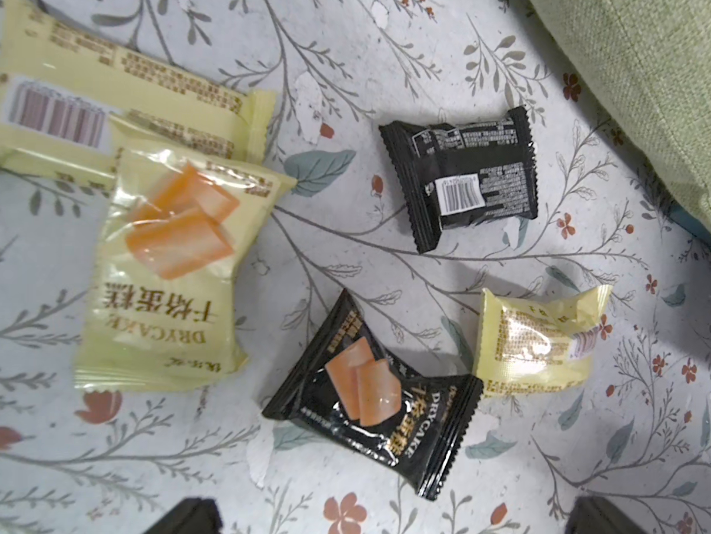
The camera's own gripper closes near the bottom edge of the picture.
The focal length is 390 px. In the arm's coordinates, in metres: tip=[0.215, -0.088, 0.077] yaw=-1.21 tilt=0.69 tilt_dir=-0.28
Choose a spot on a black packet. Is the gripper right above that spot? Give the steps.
Black packet: at (464, 169)
Going straight down, the gripper lands at: (335, 449)
Offset right in the image ≈ 0.057 m
Offset up in the image ≈ 0.108 m
Image right, in the arm's axes = (cos(yaw), sin(yaw)) = (cos(-1.21), sin(-1.21)) = (0.353, -0.936)
Image up, in the arm's axes = (-sin(yaw), cos(yaw)) = (0.936, 0.353)
Move = offset right × image right + offset up × image up = 0.057 × (0.353, -0.936) + 0.108 × (0.936, 0.353) = (0.121, -0.015) m
Goal = tip + move = (0.215, -0.088) + (0.121, -0.015) = (0.336, -0.103) m
Length of the move = √(0.121² + (-0.015)²) = 0.122 m
Lined up (within 0.02 m)? 0.122 ≥ 0.02, so no
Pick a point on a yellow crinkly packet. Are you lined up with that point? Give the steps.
Yellow crinkly packet: at (535, 338)
Going straight down, the gripper lands at: (335, 449)
Offset right in the image ≈ 0.087 m
Offset up in the image ≈ 0.037 m
Image right, in the arm's axes = (cos(yaw), sin(yaw)) = (cos(-1.21), sin(-1.21)) = (0.353, -0.936)
Image up, in the arm's axes = (-sin(yaw), cos(yaw)) = (0.936, 0.353)
Move = offset right × image right + offset up × image up = 0.087 × (0.353, -0.936) + 0.037 × (0.936, 0.353) = (0.065, -0.068) m
Goal = tip + move = (0.215, -0.088) + (0.065, -0.068) = (0.280, -0.156) m
Length of the move = √(0.065² + (-0.068)²) = 0.094 m
Lined up (within 0.02 m)? 0.094 ≥ 0.02, so no
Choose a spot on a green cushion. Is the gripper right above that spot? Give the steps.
Green cushion: at (688, 31)
Going straight down, the gripper lands at: (335, 449)
Offset right in the image ≈ 0.117 m
Offset up in the image ≈ 0.147 m
Image right, in the arm's axes = (cos(yaw), sin(yaw)) = (cos(-1.21), sin(-1.21)) = (0.353, -0.936)
Image up, in the arm's axes = (-sin(yaw), cos(yaw)) = (0.936, 0.353)
Move = offset right × image right + offset up × image up = 0.117 × (0.353, -0.936) + 0.147 × (0.936, 0.353) = (0.179, -0.058) m
Goal = tip + move = (0.215, -0.088) + (0.179, -0.058) = (0.394, -0.146) m
Length of the move = √(0.179² + (-0.058)²) = 0.188 m
Lined up (within 0.02 m)? 0.188 ≥ 0.02, so no
